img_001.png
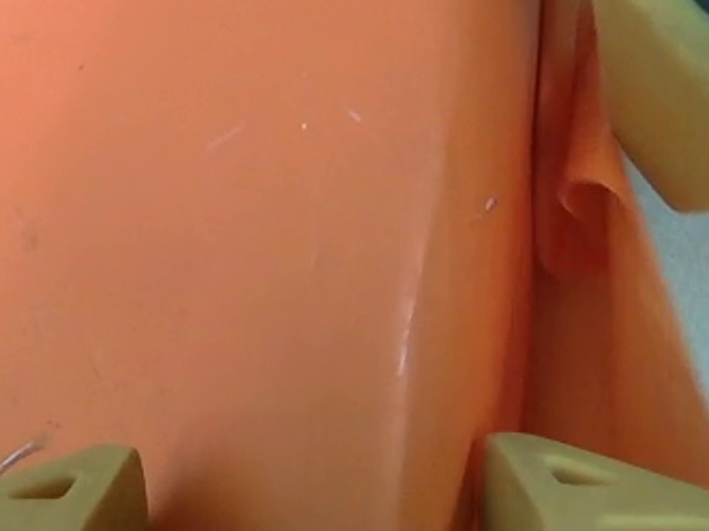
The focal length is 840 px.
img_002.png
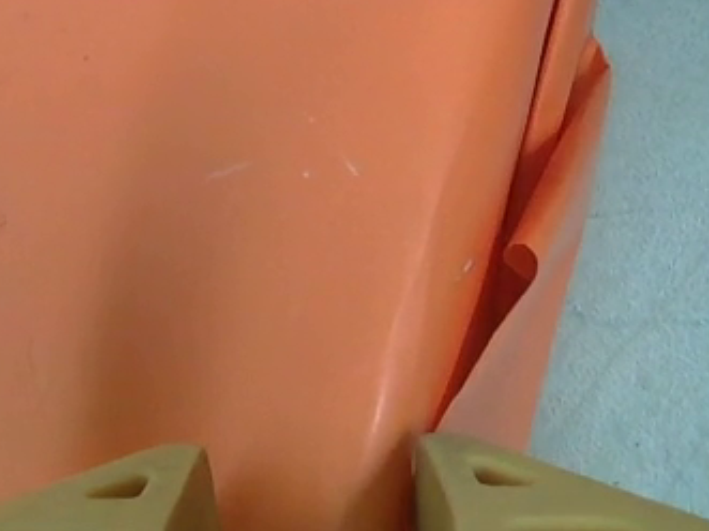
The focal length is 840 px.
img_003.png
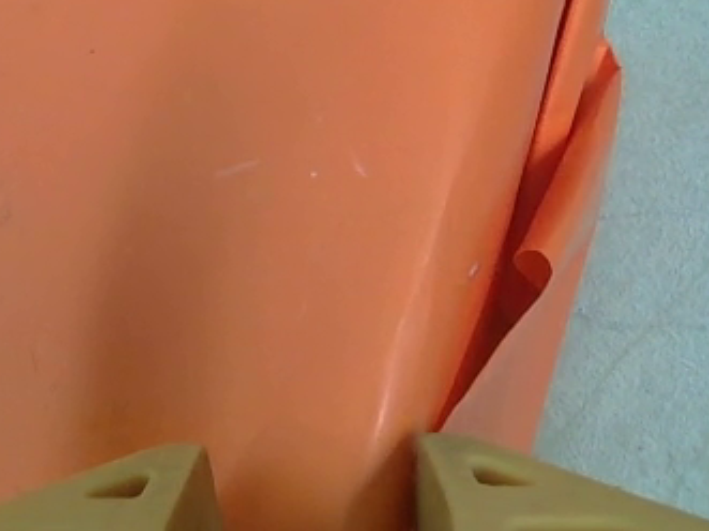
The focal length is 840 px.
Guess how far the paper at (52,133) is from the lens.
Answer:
Its depth is about 10.4 centimetres.
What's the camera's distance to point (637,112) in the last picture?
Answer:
Depth: 16.0 centimetres.
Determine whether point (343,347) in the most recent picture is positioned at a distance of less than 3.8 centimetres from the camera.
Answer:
No
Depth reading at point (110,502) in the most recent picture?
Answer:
Point (110,502) in the most recent picture sits about 7.7 centimetres away.
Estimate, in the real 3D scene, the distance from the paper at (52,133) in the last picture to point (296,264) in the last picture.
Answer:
My estimate is 3.8 centimetres.
